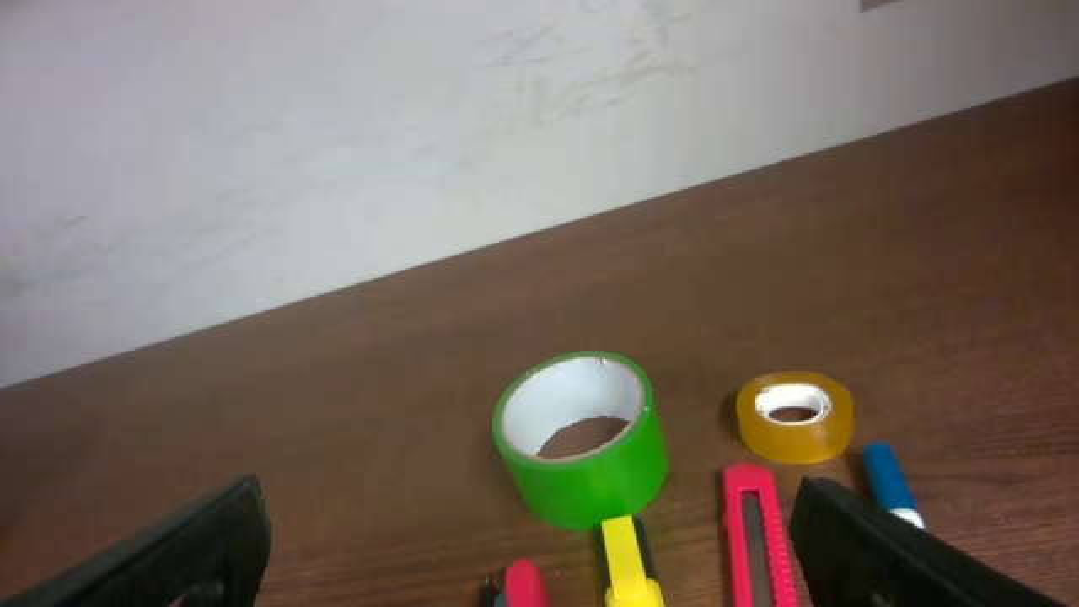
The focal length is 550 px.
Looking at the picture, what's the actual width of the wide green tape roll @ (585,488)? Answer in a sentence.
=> The real-world width of the wide green tape roll @ (585,488) is close to 81 mm.
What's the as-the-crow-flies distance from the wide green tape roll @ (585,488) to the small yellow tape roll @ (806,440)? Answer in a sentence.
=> Taking depth into account, the wide green tape roll @ (585,488) and the small yellow tape roll @ (806,440) are 115 mm apart.
